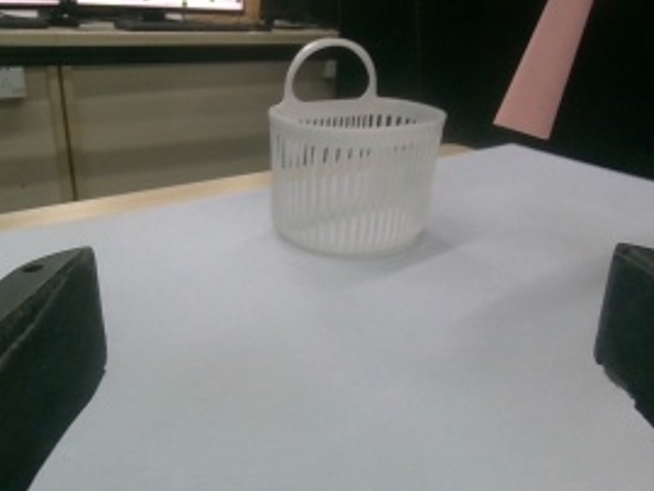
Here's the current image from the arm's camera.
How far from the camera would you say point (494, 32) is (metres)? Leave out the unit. 1.246
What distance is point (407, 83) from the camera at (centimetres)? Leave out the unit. 154.0
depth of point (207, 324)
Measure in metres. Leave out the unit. 0.291
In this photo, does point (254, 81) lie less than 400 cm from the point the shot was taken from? yes
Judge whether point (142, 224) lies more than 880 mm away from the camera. no
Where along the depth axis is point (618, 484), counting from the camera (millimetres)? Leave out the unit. 216
